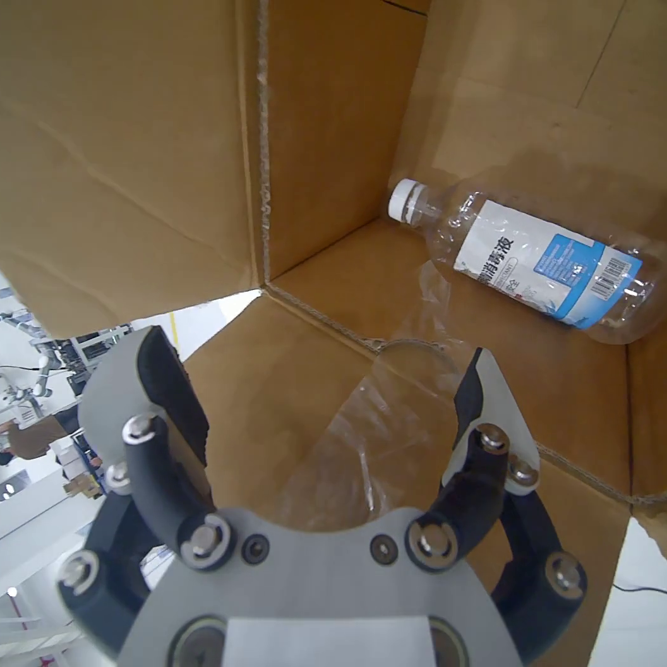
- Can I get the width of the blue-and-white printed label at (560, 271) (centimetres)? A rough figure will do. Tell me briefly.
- The real-world width of the blue-and-white printed label at (560, 271) is close to 5 cm.
